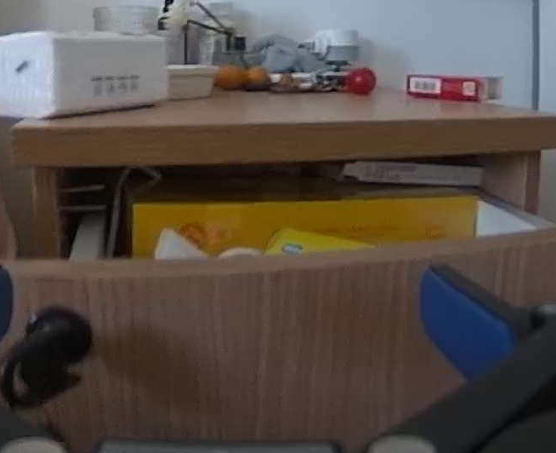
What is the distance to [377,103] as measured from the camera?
537 millimetres

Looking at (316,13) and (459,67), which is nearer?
(316,13)

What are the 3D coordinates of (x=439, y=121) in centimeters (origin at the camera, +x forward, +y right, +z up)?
(41.3, 11.0, 6.8)

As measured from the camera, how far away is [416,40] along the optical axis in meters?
0.88

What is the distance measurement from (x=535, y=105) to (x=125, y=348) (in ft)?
2.99

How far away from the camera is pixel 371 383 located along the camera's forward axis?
237 mm

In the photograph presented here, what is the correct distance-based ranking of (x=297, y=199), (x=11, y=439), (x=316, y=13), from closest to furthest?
(x=11, y=439) → (x=297, y=199) → (x=316, y=13)

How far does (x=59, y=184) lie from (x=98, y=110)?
6.7cm

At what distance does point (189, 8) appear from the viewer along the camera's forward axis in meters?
0.70

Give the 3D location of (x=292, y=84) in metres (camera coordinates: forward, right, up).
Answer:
(0.677, 0.017, 0.154)

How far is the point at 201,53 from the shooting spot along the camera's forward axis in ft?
2.47

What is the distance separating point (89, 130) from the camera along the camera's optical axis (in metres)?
0.36

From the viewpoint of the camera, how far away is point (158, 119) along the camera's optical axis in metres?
0.41

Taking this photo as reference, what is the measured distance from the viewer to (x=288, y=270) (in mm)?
217

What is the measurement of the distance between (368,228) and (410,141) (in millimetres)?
79

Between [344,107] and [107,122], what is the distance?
192 millimetres

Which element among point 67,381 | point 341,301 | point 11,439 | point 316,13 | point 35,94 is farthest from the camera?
point 316,13

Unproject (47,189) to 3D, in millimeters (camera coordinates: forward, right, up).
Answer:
(389, -149, 21)

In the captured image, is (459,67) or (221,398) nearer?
(221,398)

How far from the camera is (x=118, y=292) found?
0.21 m

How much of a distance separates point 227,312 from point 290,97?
0.42 m

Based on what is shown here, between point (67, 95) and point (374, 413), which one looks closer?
point (374, 413)

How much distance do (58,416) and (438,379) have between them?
146 mm
